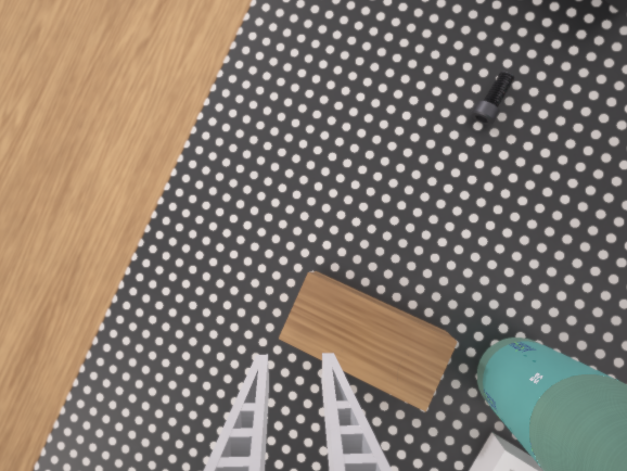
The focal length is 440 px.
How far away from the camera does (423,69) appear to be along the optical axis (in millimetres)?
295

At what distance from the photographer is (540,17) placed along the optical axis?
0.944ft

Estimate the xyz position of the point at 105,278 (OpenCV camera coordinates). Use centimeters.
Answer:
(-47.8, 9.9, 100.7)

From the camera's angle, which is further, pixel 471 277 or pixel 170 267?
pixel 170 267

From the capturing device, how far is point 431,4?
29.7 cm

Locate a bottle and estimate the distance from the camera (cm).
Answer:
(570,418), 16.5 cm

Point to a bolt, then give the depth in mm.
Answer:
(493, 100), 277 mm

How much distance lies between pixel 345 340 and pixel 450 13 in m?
0.223

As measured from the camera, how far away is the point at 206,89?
3.293 feet

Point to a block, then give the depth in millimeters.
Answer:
(369,339), 251 millimeters

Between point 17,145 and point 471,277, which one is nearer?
point 471,277

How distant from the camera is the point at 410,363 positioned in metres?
0.247

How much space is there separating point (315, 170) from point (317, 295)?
0.297 feet

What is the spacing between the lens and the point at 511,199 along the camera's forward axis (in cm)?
28.3

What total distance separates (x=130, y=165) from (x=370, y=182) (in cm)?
86.5

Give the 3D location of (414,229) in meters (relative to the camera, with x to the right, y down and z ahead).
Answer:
(0.066, -0.004, 0.290)

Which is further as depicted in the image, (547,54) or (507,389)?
(547,54)

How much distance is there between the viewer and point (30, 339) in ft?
3.352

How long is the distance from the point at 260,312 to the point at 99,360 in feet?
0.406

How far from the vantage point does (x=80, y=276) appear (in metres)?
1.015
